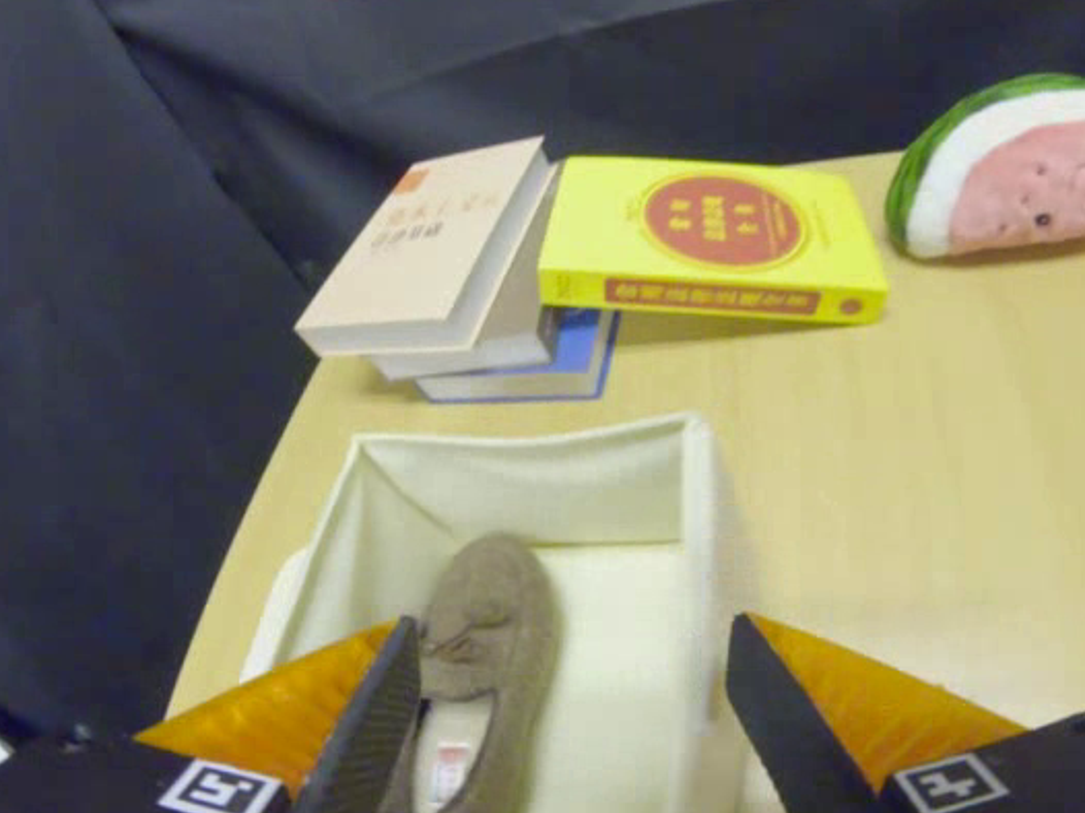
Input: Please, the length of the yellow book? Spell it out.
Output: twenty-seven centimetres
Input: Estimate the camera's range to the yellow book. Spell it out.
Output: fifty-one centimetres
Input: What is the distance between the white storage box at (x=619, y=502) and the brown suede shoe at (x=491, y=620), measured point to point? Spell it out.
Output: eleven centimetres
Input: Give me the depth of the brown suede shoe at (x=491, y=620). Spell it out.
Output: thirty-four centimetres
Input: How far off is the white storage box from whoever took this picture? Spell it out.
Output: thirty-four centimetres
